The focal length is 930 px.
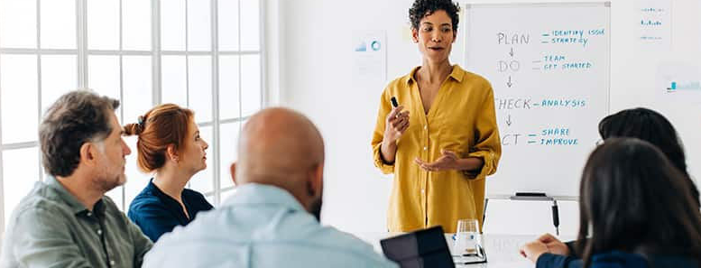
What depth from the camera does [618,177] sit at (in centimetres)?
182

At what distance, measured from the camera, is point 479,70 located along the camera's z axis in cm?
519

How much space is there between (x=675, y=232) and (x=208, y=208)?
191 centimetres

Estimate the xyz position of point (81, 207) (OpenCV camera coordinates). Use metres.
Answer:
(-0.68, 0.19, 2.37)

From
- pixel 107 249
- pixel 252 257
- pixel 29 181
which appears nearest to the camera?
pixel 252 257

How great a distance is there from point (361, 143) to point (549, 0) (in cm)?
140

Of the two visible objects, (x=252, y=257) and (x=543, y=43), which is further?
(x=543, y=43)

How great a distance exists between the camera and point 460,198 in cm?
374

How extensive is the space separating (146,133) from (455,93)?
1.36 metres

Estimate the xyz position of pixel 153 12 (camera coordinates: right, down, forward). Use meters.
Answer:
(-0.94, -0.58, 4.45)

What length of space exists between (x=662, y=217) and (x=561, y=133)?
3363 mm

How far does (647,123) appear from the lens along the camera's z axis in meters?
2.56

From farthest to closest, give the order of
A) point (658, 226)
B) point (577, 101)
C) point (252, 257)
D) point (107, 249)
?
point (577, 101)
point (107, 249)
point (658, 226)
point (252, 257)

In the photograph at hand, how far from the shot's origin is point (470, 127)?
3765 mm

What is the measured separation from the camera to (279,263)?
152cm

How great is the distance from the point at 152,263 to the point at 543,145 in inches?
149

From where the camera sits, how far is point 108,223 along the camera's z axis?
99.3 inches

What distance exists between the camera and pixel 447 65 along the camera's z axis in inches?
153

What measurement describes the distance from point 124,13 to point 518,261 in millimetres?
2203

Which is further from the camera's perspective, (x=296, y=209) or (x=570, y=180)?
(x=570, y=180)

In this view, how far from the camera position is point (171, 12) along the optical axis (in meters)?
4.64

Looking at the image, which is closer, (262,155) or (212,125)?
(262,155)

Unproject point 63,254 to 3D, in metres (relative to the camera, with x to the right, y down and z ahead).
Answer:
(-0.69, 0.29, 2.24)
